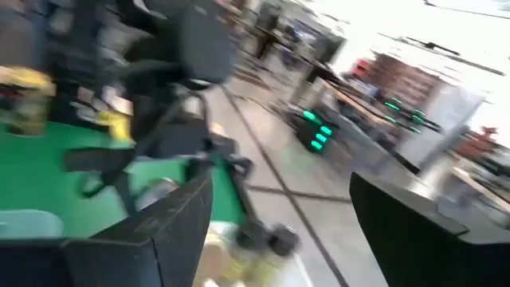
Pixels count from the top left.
Distance of the lid located at 284,238 from the lens? No need to be exact. -> 0.36 m
I need the width of the lid located at 284,238. No need to be exact. -> 0.04 m
